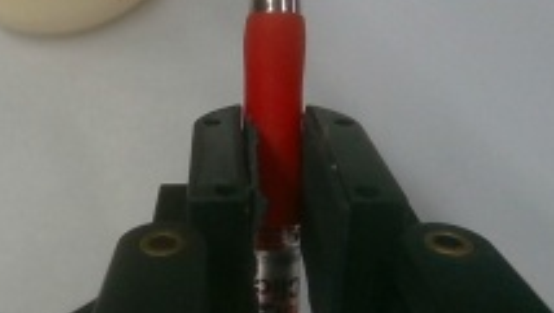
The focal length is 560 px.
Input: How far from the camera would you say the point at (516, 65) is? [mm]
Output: I'd say 228 millimetres.
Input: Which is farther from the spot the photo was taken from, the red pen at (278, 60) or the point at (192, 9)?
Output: It's the point at (192, 9).
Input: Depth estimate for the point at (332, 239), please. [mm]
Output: 81 millimetres or so.
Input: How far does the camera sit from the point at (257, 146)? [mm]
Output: Maybe 94 millimetres.
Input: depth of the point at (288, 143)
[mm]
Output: It's 95 millimetres away.
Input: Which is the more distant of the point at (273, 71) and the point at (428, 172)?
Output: That's the point at (428, 172).
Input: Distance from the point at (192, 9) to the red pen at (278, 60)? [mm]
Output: They're about 154 millimetres apart.
